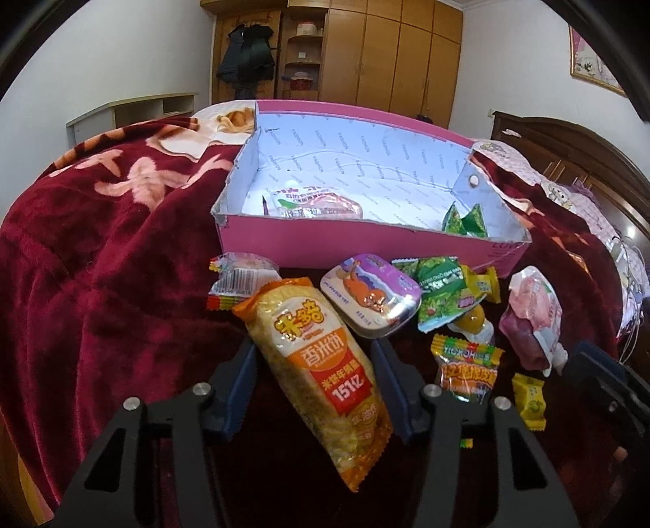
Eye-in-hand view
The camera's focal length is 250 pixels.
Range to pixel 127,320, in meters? 0.117 meters
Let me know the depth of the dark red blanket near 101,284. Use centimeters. 12.0 centimeters
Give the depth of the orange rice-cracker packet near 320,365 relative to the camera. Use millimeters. 97 millimeters
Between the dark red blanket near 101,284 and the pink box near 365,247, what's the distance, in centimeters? 18.3 centimeters
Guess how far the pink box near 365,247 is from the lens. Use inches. 6.5 inches
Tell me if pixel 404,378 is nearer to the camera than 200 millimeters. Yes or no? yes
